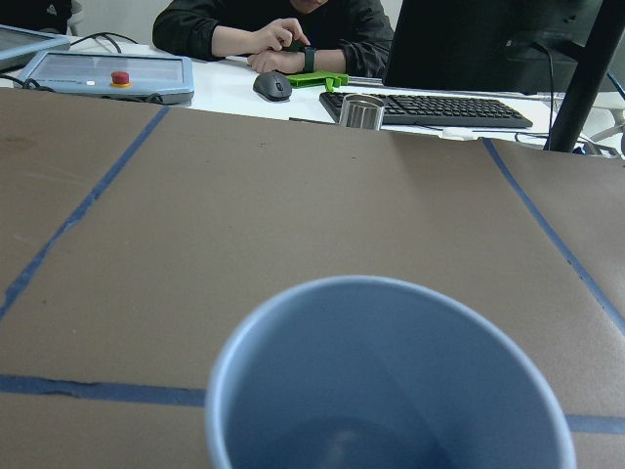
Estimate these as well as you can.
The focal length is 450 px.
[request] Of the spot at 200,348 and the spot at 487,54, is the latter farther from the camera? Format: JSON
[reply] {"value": true}
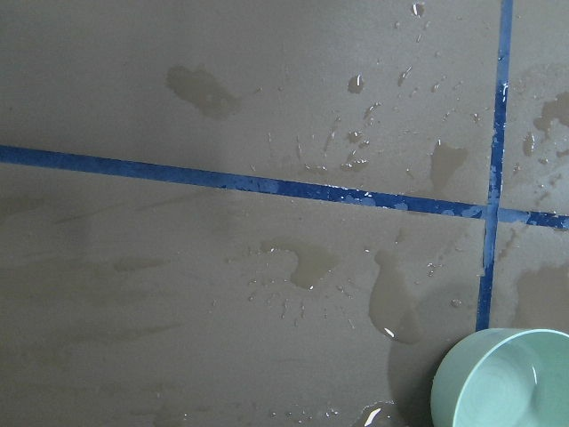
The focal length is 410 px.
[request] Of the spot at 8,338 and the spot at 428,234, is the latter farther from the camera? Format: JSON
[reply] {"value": true}
